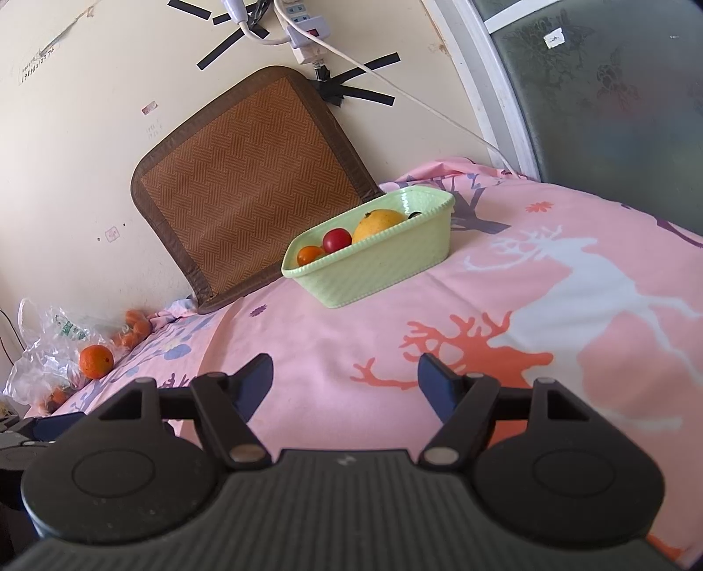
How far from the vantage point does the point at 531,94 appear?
382 mm

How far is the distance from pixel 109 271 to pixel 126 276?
0.046 m

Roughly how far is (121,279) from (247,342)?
450 mm

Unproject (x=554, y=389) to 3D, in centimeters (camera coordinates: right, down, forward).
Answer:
(6.0, 3.1, 7.6)

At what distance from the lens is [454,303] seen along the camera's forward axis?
0.745 ft

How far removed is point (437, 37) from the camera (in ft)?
1.578

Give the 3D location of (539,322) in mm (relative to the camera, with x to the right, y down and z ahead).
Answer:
(117, 24, 170)

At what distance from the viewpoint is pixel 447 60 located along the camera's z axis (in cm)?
50.0

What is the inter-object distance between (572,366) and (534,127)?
45.9 centimetres

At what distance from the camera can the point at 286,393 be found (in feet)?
0.727

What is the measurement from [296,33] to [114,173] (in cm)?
42.2

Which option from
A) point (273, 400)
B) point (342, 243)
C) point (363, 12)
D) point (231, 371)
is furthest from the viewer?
point (363, 12)

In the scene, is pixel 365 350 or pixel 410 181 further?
pixel 410 181

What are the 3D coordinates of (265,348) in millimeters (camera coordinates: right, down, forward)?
(-71, 61, 292)

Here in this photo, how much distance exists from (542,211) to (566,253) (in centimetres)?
9.8

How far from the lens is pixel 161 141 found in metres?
0.491

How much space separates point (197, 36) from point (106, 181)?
330mm

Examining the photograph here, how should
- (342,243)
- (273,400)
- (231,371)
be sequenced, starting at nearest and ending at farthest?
(273,400)
(231,371)
(342,243)

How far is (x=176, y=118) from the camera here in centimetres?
48.4

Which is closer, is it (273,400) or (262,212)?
(273,400)

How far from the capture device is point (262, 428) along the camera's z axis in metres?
0.197

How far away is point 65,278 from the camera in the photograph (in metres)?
0.549

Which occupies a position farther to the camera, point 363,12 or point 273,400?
point 363,12
